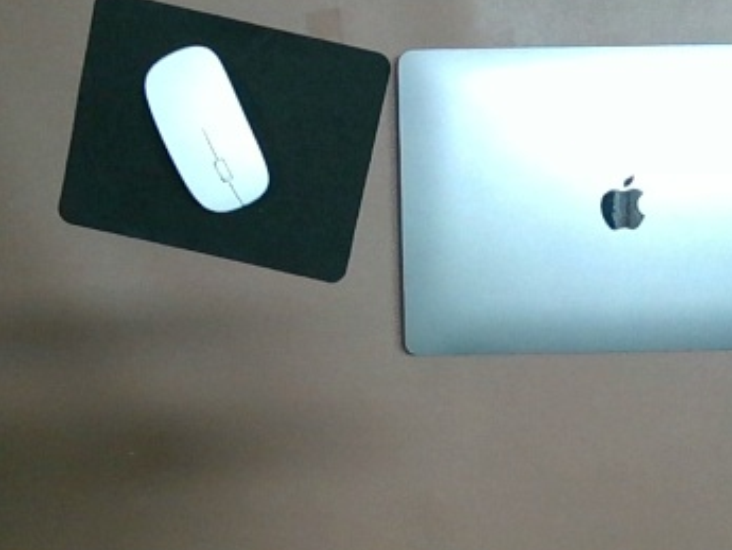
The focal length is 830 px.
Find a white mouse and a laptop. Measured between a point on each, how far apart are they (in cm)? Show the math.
White mouse: pixel (208, 139), depth ≈ 55.3 cm
Laptop: pixel (605, 196), depth ≈ 56.9 cm
Difference across the image ≈ 27.3 cm
Depth difference = 56.9 − 55.3 = 1.6 cm
Total distance = √(difference across the image² + depth difference²) = √(27.3² + 1.6²) = 27.3 cm
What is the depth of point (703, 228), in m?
0.572
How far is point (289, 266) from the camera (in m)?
0.585
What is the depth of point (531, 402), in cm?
59.8
